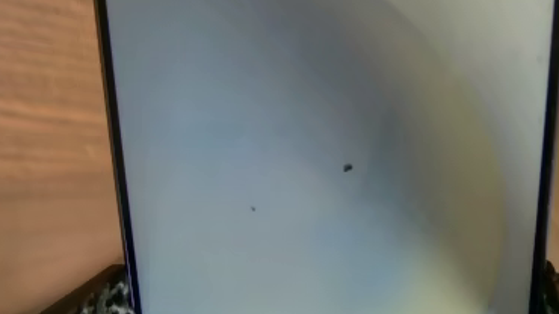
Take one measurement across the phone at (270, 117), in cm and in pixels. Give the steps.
Real size ~ 7.3 cm
Edges: (109, 117), (555, 117)
Apparent size = 555 - 109 = 446 px
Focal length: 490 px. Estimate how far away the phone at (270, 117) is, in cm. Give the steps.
Distance = focal length * real size / apparent size = 490 * 7.3 / 446 = 8.0 cm
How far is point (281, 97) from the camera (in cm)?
8.0
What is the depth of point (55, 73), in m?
0.22
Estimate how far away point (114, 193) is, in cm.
35.9
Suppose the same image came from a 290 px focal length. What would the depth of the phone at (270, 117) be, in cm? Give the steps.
Distance = focal length * real size / apparent size = 290 * 7.3 / 446 = 4.7 cm
